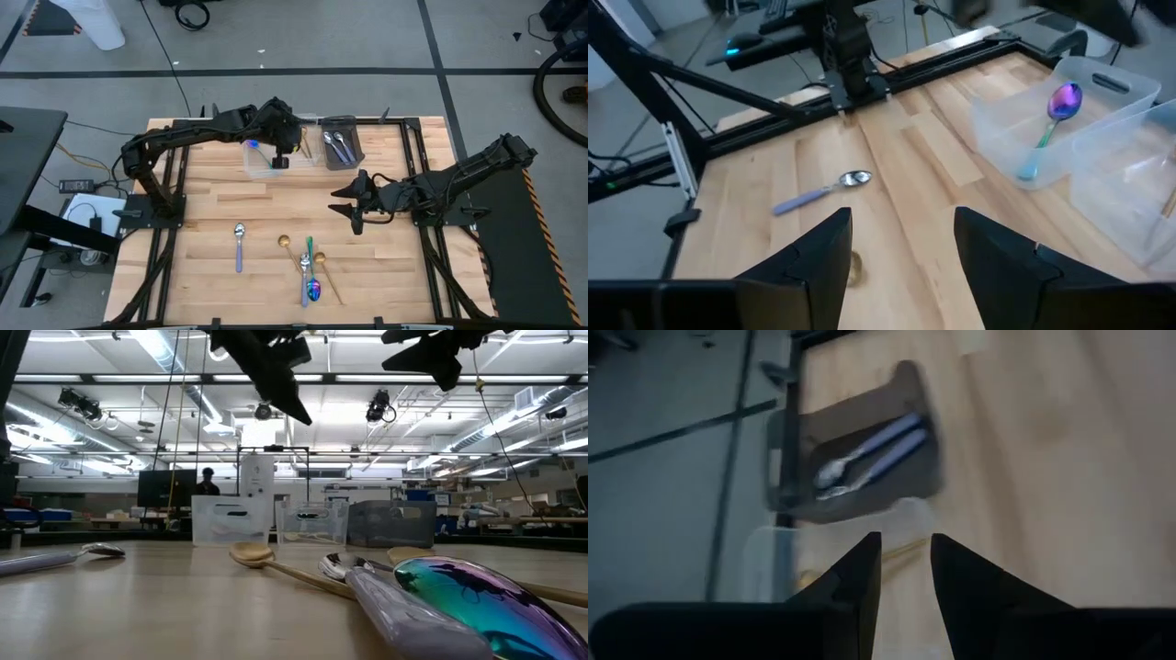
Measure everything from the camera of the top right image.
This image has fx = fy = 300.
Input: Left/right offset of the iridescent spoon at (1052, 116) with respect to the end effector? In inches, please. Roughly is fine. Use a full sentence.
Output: The left/right gap between the gripper fingers and the iridescent spoon at (1052, 116) measures 10 in to the right.
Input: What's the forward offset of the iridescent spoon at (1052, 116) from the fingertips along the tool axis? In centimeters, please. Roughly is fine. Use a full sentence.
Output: In the pointing direction, the distance still to close between the jaws and the iridescent spoon at (1052, 116) is 35 cm.
